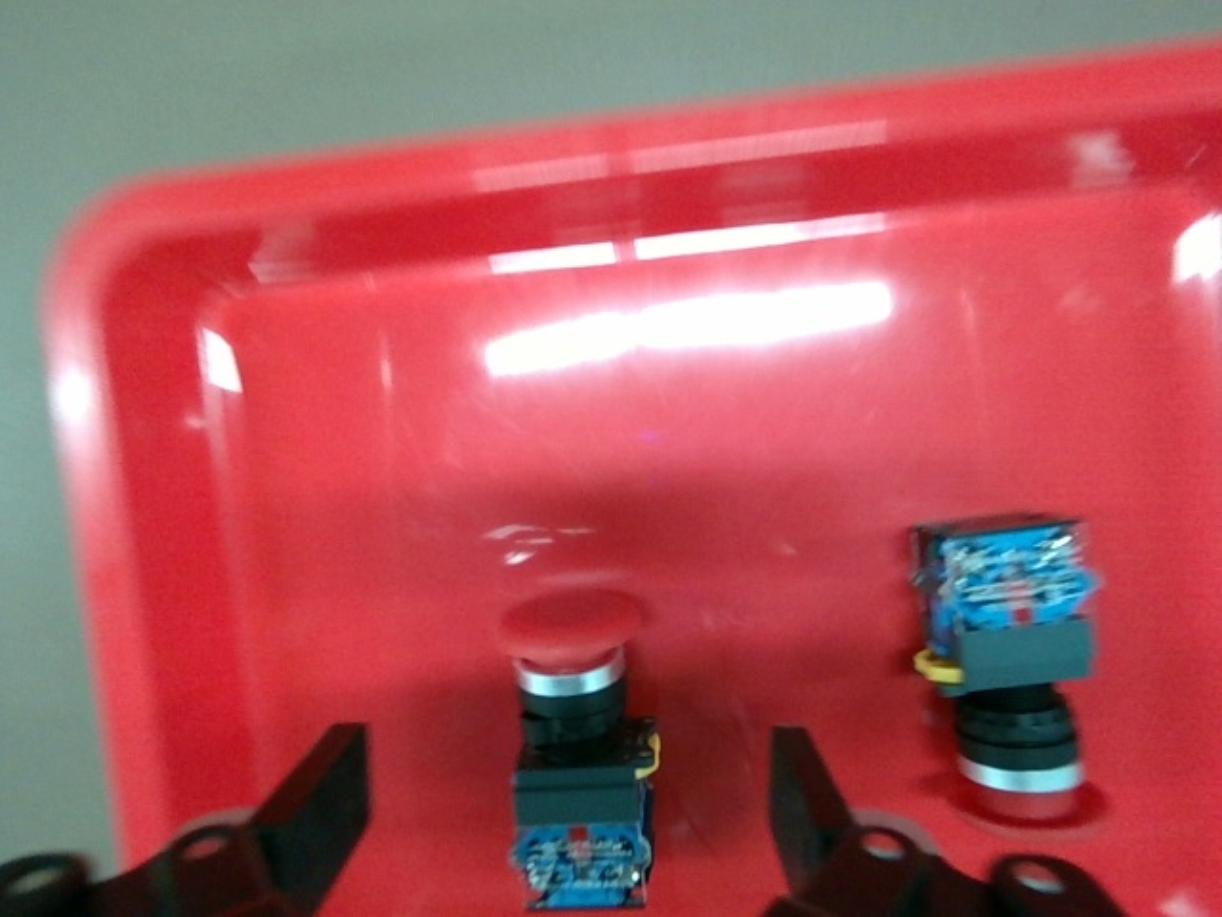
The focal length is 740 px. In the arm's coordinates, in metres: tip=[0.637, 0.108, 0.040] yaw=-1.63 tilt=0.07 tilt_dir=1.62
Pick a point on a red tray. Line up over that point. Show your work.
Red tray: pixel (151, 575)
Spot straight below the gripper: (582, 706)
Gap right in the picture ≈ -0.117 m
Gap up in the picture ≈ 0.031 m
Picture right, in the arm's axes = (cos(yaw), sin(yaw)) = (cos(-1.63), sin(-1.63)) = (-0.059, -0.998)
Picture up, in the arm's axes = (-sin(yaw), cos(yaw)) = (0.998, -0.059)
Move = gap right · picture right + gap up · picture up = -0.117 · (-0.059, -0.998) + 0.031 · (0.998, -0.059) = (0.038, 0.115) m
New position = tip + move = (0.637, 0.108) + (0.038, 0.115) = (0.675, 0.223) m
Distance to move = √(0.038² + 0.115²) = 0.121 m
Lined up to begin with (within 0.02 m)? 0.121 ≥ 0.02, so no
